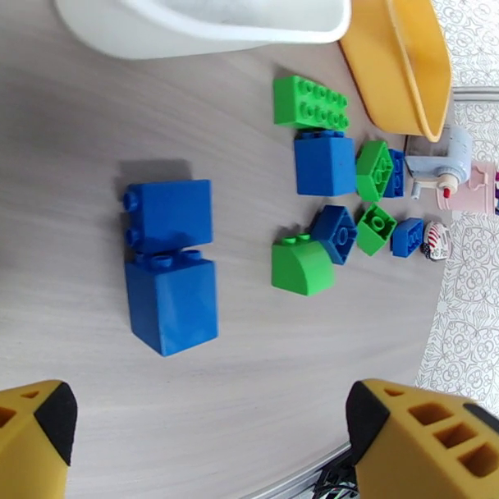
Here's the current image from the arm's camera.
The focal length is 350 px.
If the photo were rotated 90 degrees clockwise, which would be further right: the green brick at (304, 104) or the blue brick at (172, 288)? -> the green brick
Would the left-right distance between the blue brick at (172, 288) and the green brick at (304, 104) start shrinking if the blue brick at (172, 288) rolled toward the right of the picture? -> yes
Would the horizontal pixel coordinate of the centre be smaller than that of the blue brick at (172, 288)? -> no
